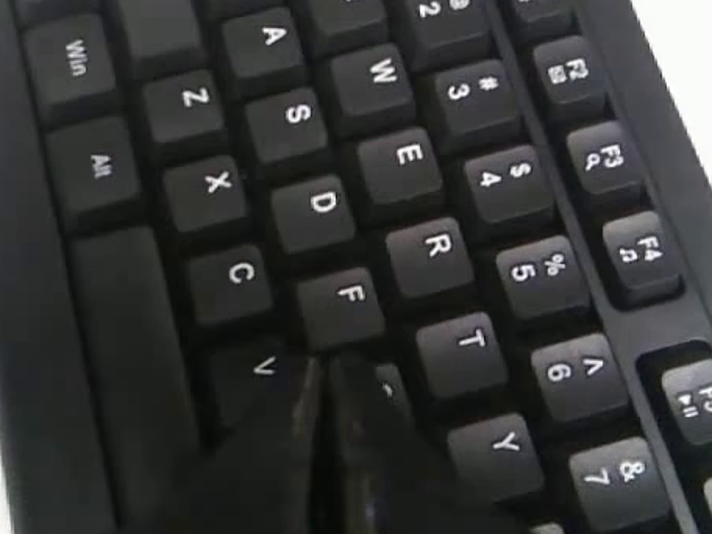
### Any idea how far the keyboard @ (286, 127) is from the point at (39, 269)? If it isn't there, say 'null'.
5.6 cm.

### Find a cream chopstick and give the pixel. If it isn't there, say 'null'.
null

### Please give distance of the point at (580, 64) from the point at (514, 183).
2.9 cm.

